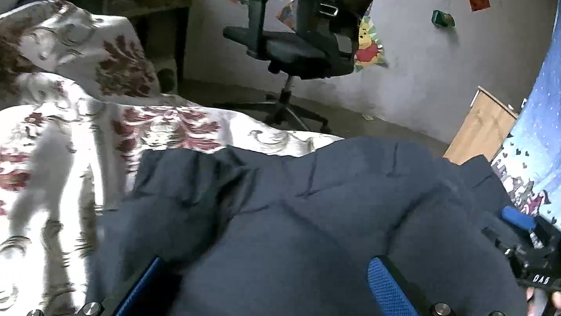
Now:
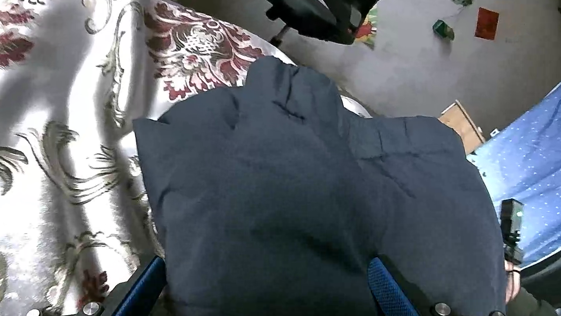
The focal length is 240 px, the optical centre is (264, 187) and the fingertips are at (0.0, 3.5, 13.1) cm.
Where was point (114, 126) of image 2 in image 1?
[93, 218]
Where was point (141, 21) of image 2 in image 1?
[102, 136]
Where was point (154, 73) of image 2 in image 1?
[125, 171]
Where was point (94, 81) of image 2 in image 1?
[79, 188]
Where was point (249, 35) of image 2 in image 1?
[206, 111]
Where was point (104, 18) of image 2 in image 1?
[79, 140]
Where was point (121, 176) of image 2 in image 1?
[92, 249]
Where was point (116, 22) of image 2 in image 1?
[86, 141]
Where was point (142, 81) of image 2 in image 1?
[115, 180]
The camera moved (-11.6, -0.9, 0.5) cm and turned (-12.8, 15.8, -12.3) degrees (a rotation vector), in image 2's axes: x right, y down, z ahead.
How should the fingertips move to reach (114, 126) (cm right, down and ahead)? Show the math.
In image 1: (93, 218)
Lens distortion: too large to triangulate
Depth ≈ 13.8 cm
Right of the camera ≈ -10.3 cm
Down from the camera ≈ -4.1 cm
From the fingertips = (right, down, depth) - fingertips = (-10.3, -4.1, 13.8) - (0.0, 3.5, 13.1) = (-10.3, -7.6, 0.7) cm
Would the fingertips close on that exact spot? no
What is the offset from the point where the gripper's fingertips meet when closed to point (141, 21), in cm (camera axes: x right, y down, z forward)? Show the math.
In image 1: (102, 136)
Lens distortion: too large to triangulate
Depth ≈ 13.8 cm
Right of the camera ≈ -9.8 cm
Down from the camera ≈ -13.1 cm
From the fingertips = (right, down, depth) - fingertips = (-9.8, -13.1, 13.8) - (0.0, 3.5, 13.1) = (-9.8, -16.6, 0.7) cm
Would the fingertips close on that exact spot? no
